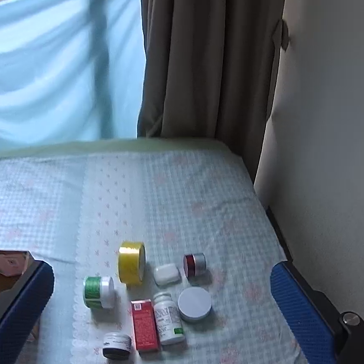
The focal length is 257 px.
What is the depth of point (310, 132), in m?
0.65
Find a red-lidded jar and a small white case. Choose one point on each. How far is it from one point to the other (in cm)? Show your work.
Red-lidded jar: pixel (195, 264), depth: about 52.5 cm
Small white case: pixel (167, 274), depth: about 53.9 cm
Difference across the image: about 6.4 cm
Depth difference = 53.9 - 52.5 = 1.4 cm
Total distance = sqrt(difference across the image^2 + depth difference^2) = sqrt(6.4^2 + 1.4^2) = 6.6 cm
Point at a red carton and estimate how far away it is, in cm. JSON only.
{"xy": [145, 325], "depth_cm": 43.9}
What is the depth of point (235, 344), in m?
0.43
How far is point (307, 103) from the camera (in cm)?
64.3
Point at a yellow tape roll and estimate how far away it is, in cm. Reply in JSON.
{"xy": [132, 262], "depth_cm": 48.8}
